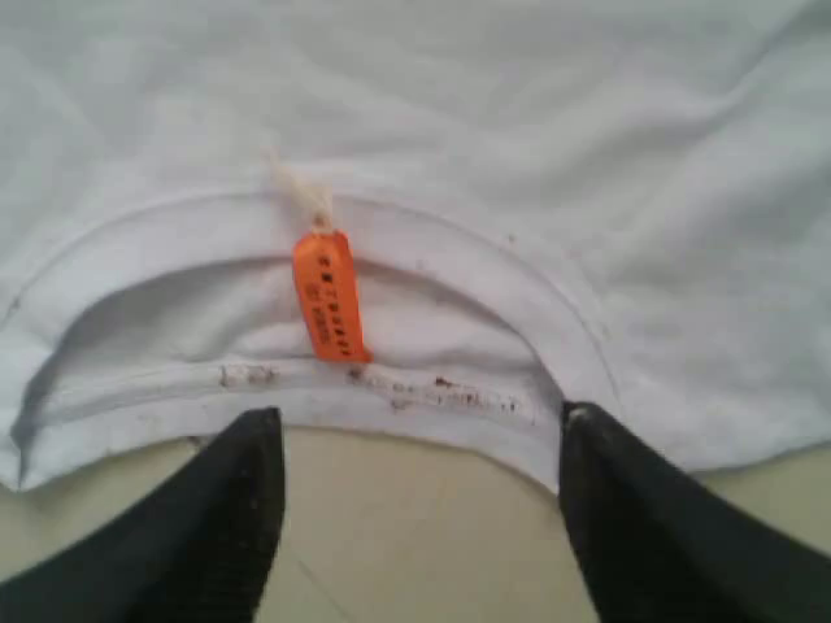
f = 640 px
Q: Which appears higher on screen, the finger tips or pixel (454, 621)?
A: the finger tips
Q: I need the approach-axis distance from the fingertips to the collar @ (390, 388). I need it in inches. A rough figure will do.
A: 3 inches
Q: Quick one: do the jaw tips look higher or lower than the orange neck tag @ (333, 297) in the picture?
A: lower
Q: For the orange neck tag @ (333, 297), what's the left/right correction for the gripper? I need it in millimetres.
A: 24 millimetres left
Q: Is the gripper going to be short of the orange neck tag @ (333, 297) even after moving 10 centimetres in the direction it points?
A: no
